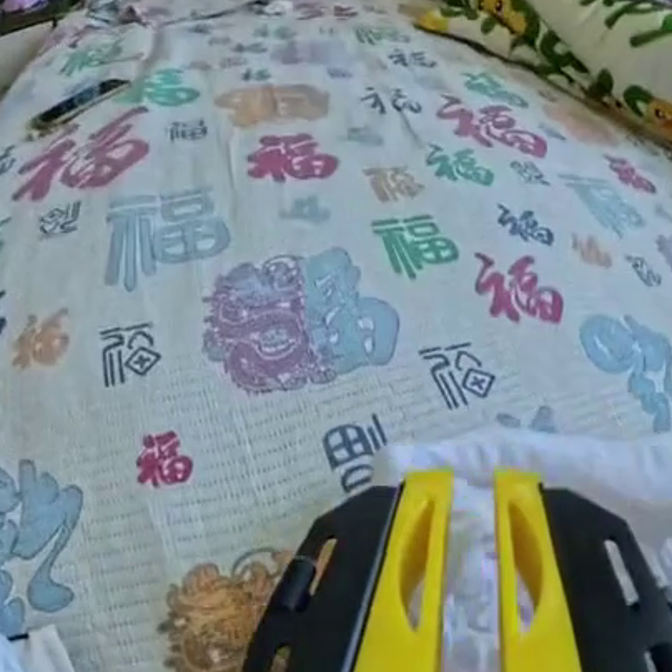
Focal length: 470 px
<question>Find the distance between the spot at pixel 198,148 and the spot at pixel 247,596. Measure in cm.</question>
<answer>Approx. 69.0 cm.</answer>
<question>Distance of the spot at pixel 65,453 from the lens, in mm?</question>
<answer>Approx. 439 mm.</answer>
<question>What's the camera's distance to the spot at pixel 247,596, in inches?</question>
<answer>Approx. 14.3 in.</answer>
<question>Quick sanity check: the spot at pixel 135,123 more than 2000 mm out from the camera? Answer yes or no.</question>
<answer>No.</answer>
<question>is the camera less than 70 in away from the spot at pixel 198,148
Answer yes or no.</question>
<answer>Yes.</answer>
